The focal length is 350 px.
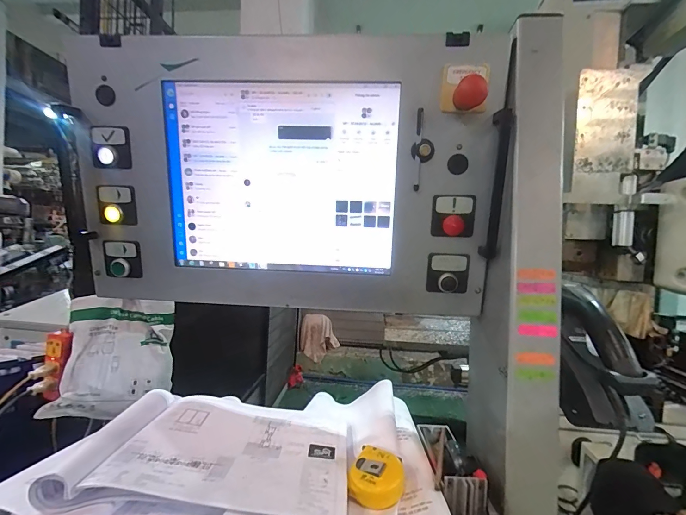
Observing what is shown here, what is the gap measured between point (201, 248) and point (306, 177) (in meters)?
0.207

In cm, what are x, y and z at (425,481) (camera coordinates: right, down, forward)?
(10.2, 27.7, 43.2)

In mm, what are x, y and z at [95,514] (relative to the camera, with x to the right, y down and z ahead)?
(-254, 263, 357)

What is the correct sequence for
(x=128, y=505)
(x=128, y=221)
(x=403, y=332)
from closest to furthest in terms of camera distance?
(x=128, y=505), (x=128, y=221), (x=403, y=332)

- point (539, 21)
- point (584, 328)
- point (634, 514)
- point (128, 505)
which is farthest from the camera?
point (634, 514)

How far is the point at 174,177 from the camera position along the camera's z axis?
556 millimetres

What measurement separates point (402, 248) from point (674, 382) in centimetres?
171.5

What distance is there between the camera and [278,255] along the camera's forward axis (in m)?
0.549

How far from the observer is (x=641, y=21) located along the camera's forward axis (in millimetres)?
1441

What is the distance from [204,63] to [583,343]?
0.659 meters

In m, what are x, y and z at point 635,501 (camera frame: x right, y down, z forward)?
(0.861, 0.717, 1.024)

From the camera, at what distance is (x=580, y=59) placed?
139.7cm

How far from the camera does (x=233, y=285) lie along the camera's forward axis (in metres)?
0.557

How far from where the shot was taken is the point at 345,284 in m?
0.546

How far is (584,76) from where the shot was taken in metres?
1.179

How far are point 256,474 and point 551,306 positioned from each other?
40.7cm

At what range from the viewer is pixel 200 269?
56.7 centimetres

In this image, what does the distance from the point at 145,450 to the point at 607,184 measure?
1.499 meters

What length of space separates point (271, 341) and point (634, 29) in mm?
2806

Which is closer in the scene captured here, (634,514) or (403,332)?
(634,514)

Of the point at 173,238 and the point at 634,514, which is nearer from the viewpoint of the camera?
the point at 173,238

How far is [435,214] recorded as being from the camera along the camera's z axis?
19.85 inches

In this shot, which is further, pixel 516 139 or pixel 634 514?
pixel 634 514
